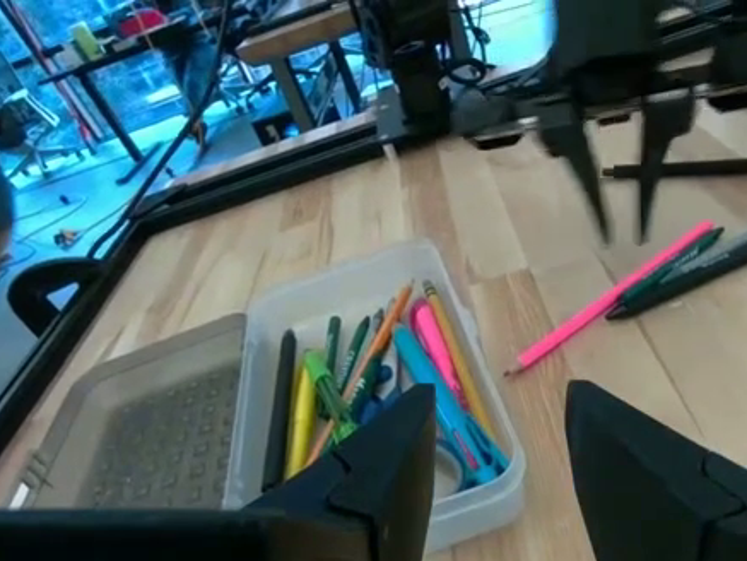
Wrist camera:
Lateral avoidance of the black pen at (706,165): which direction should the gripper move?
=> Left
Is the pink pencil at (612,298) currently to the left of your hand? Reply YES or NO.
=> NO
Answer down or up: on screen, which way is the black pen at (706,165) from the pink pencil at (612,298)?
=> Up
